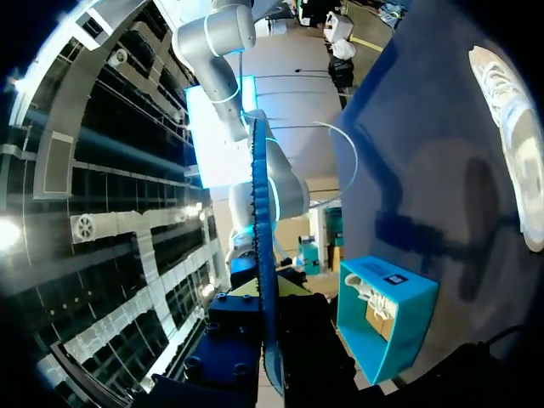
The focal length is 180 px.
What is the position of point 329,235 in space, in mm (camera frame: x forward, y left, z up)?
(1857, -638, -297)

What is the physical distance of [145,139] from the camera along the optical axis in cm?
379.7

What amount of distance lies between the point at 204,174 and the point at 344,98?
200.1 cm

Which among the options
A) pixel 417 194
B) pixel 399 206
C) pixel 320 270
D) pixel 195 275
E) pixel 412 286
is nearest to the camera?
pixel 412 286

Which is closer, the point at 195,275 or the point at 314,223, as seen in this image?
the point at 314,223

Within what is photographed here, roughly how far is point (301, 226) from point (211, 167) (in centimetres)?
137.1

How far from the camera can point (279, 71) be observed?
187.2cm

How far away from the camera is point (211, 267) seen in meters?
6.570

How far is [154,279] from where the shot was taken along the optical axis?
3837 mm

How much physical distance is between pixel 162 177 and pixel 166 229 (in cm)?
151.7

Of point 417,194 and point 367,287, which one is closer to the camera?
point 417,194

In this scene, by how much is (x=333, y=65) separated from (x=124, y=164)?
4.640 metres

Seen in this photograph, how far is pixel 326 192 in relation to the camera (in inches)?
86.04

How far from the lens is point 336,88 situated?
6.227 feet

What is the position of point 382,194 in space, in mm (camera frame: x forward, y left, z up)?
(518, -374, 47)

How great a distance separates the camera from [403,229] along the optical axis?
16.14 inches

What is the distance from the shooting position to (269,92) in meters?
1.940
